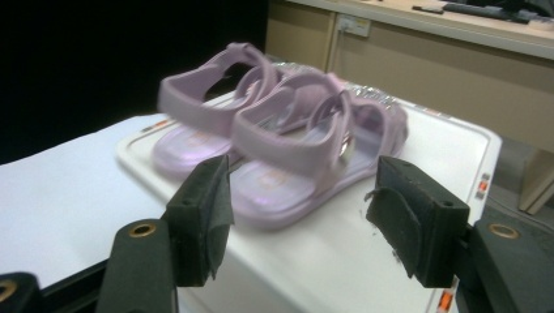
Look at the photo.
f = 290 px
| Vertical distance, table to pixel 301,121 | 0.168 m. |
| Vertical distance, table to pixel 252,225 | 0.171 m. |
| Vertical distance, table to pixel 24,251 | 0.000 m. |
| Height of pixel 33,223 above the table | 0.000 m. |
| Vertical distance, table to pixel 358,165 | 0.172 m. |
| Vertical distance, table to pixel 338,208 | 0.163 m. |
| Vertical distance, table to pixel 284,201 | 0.181 m. |
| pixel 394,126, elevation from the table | 0.190 m. |
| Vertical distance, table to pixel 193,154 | 0.178 m. |
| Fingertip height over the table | 0.228 m. |
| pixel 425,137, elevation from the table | 0.155 m. |
